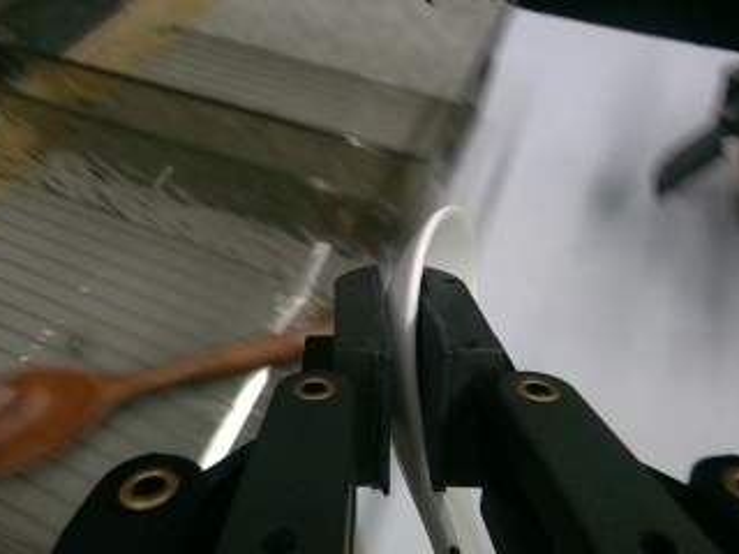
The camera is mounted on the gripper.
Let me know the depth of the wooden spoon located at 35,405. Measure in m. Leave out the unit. 0.198
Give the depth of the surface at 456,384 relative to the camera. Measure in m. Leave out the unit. 0.076
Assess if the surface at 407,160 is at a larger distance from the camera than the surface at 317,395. Yes
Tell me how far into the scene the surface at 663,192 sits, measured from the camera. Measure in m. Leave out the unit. 0.261
